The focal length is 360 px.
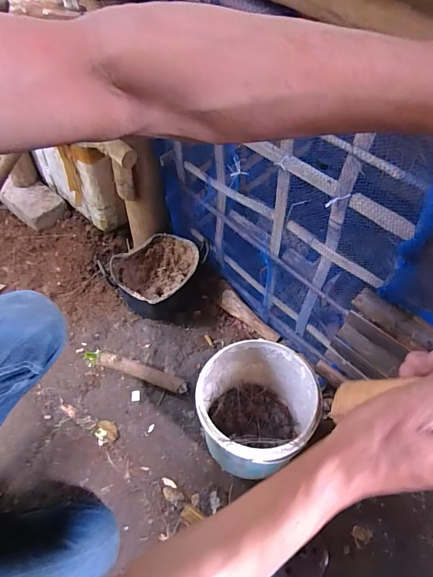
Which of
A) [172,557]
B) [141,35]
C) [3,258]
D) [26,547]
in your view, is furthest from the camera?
[3,258]

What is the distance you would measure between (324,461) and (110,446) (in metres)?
0.555

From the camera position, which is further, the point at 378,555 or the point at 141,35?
the point at 378,555

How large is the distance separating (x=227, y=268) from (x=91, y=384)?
1.274 ft

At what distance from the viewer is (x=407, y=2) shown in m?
0.287

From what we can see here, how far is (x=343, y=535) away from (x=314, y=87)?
68.1 cm

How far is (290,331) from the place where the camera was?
0.759m

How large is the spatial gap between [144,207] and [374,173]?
0.542 m

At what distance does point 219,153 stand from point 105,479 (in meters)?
0.605

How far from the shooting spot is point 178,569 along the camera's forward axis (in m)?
0.238

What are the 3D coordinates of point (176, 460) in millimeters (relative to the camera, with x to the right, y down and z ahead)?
(-73, 318, 637)

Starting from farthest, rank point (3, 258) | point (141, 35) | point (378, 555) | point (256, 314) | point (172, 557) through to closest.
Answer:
point (3, 258) → point (256, 314) → point (378, 555) → point (172, 557) → point (141, 35)

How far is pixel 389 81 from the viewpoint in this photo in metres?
0.201

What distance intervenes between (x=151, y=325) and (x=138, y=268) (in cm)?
13.6

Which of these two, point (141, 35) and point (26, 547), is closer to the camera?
point (141, 35)

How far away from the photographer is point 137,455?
25.36 inches

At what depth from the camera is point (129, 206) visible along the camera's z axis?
829 millimetres

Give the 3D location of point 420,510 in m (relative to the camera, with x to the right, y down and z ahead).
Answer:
(0.355, 0.387, 0.595)

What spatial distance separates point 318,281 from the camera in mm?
625

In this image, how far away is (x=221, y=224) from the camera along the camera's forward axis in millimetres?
738

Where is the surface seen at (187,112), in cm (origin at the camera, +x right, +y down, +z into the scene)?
(-1.8, -10.7, 23.5)

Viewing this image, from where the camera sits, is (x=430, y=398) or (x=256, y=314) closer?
(x=430, y=398)

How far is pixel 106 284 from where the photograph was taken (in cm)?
89.3
